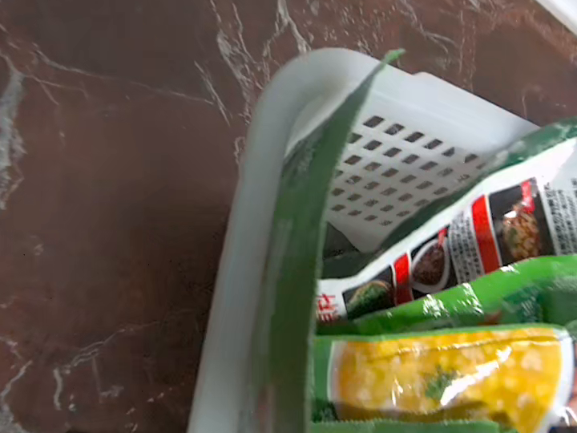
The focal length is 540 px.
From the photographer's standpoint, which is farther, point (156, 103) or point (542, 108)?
point (542, 108)

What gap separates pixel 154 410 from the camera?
0.807 feet

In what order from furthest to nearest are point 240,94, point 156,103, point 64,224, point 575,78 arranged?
point 575,78 → point 240,94 → point 156,103 → point 64,224

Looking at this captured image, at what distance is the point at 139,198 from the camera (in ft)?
0.822

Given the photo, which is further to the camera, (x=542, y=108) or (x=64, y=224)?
(x=542, y=108)

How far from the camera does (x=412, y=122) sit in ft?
0.578

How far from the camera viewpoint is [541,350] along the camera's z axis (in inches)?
6.15

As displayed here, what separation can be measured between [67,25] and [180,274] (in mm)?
118

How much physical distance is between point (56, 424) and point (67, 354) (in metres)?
0.024

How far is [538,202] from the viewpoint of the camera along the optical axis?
0.172m

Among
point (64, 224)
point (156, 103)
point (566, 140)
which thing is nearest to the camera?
point (566, 140)

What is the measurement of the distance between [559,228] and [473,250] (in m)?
0.029

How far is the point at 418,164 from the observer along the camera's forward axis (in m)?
0.195

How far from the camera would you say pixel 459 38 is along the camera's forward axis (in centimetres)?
36.6

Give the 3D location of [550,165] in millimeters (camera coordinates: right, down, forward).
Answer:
(86, -16, 171)

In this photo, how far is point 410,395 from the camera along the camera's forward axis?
0.518 feet

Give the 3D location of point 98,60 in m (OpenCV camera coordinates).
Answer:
(-0.087, -0.068, 0.247)

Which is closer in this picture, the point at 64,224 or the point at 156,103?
the point at 64,224

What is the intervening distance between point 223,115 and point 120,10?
0.221ft

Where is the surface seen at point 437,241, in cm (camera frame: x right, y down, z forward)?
(4.8, 0.7, 17.3)

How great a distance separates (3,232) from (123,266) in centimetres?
4.9

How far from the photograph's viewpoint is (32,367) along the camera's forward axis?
226 millimetres
